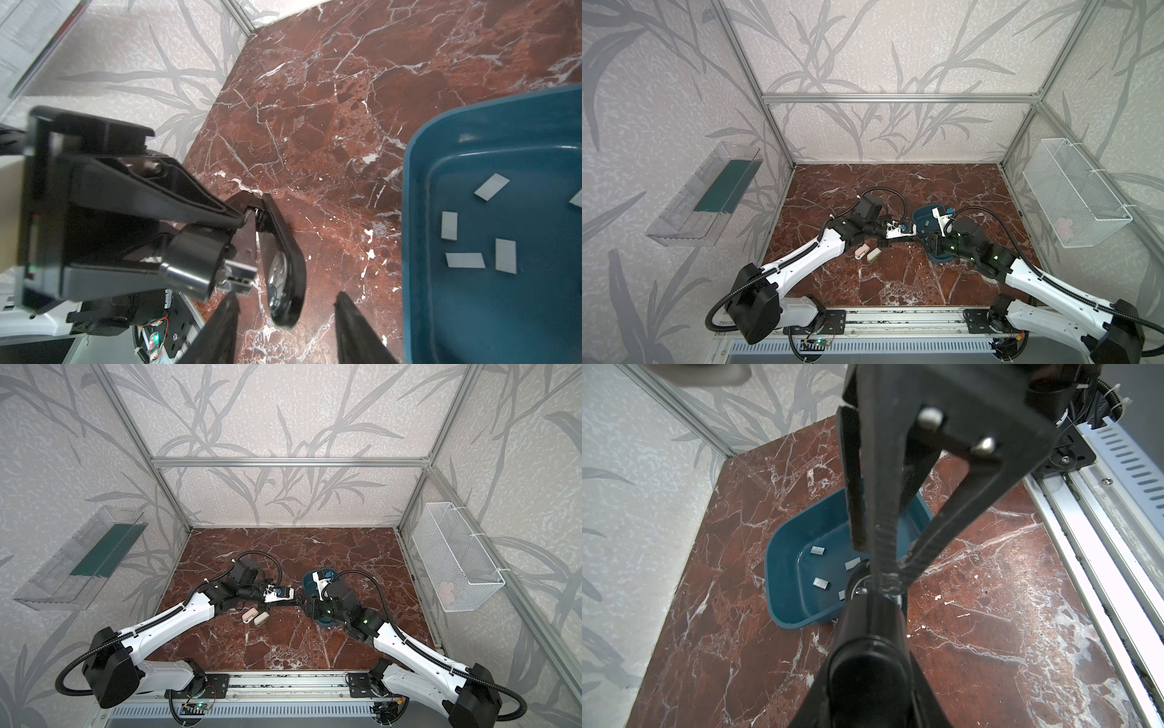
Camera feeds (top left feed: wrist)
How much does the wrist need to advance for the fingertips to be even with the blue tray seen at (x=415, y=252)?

roughly 8.3 cm

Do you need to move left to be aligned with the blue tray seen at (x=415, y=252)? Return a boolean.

false

